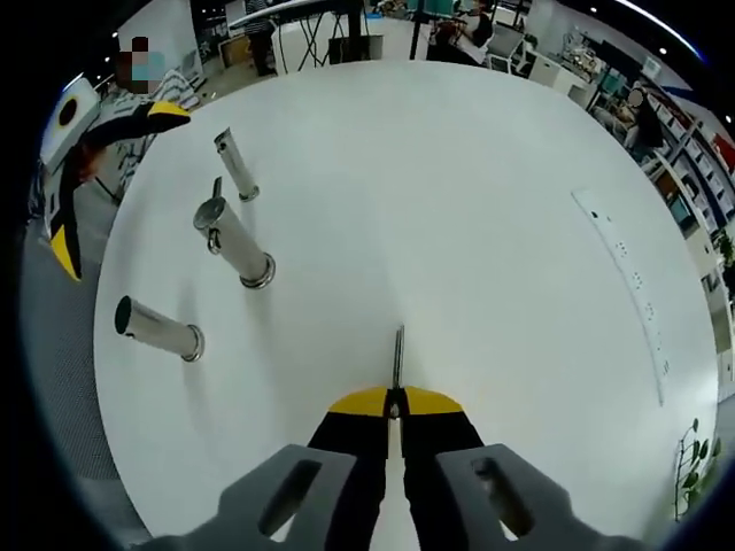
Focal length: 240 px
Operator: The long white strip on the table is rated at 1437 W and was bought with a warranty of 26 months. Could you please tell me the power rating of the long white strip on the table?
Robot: 1437 W
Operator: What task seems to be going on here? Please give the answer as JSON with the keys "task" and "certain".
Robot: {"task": "handling a thin metal object near upright metal cylinders on a table", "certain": false}
Operator: How much extra depth does pixel (278, 141) have over the table near (482, 208) (mm)?
Robot: 28 mm.
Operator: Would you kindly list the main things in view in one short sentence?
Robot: In view are a white table, three metal cylinders, two grippers with yellow tips, a long white strip that looks like a power strip, a plant, shelves and some people in the background.
Operator: How far does pixel (226, 247) lie from the point of view of this shot (mm)?
Robot: 103 mm.
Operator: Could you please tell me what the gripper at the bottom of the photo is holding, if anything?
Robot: A thin metal rod-like object
Operator: What's the camera depth reading for pixel (206, 195) (mm)?
Robot: 176 mm.
